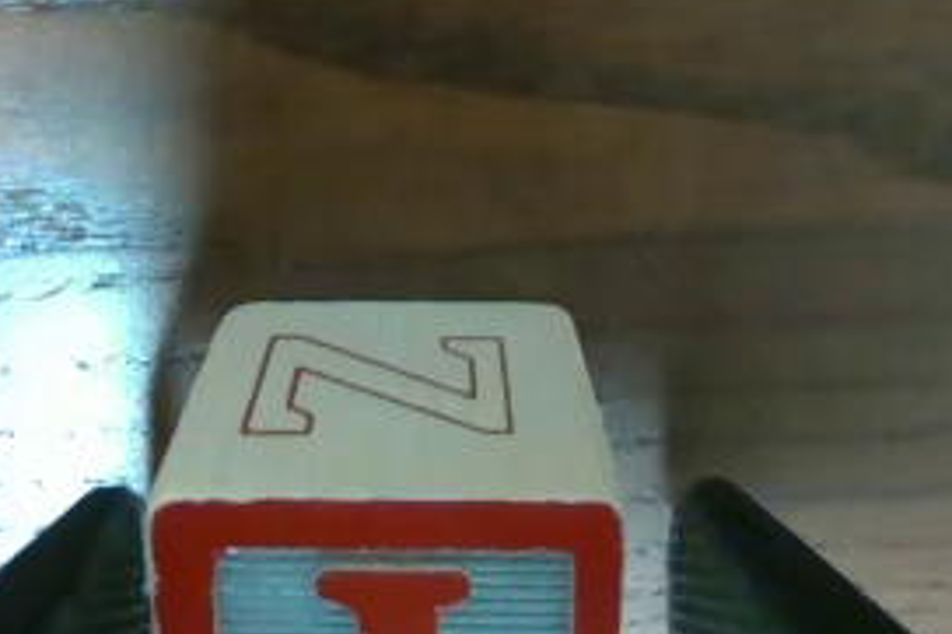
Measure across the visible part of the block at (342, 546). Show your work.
Actual size ≈ 2.9 cm
Endpoints: (152, 546), (621, 546)
Apparent size = 621 − 152 = 469 px
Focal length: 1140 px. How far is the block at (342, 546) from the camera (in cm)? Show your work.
Depth = focal length × actual size ÷ apparent size = 1140 × 2.9 ÷ 469 = 7.0 cm
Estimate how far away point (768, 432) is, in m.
0.101
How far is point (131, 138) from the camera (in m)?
0.095
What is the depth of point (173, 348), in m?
0.100
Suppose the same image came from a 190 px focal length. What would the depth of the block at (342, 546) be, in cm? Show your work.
Depth = focal length × actual size ÷ apparent size = 190 × 2.9 ÷ 469 = 1.2 cm
